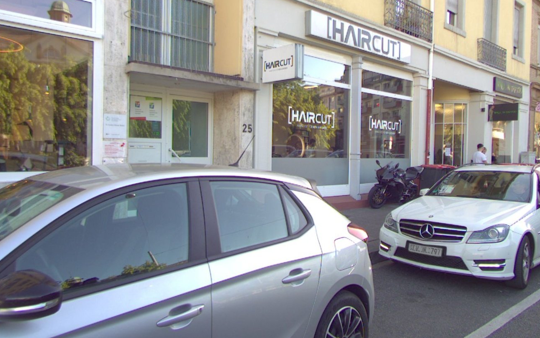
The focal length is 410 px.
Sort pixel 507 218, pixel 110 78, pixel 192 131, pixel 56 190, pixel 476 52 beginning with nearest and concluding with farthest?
pixel 56 190, pixel 507 218, pixel 110 78, pixel 192 131, pixel 476 52

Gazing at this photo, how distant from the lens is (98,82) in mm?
5952

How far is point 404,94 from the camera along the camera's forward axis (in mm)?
11757

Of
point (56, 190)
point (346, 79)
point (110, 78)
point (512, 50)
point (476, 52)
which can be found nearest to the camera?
point (56, 190)

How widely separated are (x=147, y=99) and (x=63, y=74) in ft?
5.84

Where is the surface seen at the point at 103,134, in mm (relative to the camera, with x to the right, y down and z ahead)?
(-2443, -486, 6002)

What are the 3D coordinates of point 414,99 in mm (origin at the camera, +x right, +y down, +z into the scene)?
(4220, -1964, 12141)

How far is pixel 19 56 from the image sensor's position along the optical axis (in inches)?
400

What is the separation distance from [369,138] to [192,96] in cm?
895

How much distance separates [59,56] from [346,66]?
21.2 feet

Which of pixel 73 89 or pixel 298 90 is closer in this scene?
pixel 73 89

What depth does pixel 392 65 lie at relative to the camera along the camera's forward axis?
11.3 meters

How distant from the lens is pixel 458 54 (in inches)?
521

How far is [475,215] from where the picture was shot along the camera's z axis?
5.01 meters

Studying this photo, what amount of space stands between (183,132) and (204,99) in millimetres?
1370

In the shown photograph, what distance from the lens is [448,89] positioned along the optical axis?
1537 cm

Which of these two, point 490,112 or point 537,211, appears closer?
point 537,211

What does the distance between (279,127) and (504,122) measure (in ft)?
33.5

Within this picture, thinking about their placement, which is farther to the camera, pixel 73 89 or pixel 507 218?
pixel 73 89

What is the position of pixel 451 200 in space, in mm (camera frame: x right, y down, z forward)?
(2429, 401, 5604)

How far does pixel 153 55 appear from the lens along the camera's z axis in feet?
24.2

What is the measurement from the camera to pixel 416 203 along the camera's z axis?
19.0ft

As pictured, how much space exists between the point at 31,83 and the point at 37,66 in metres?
0.63
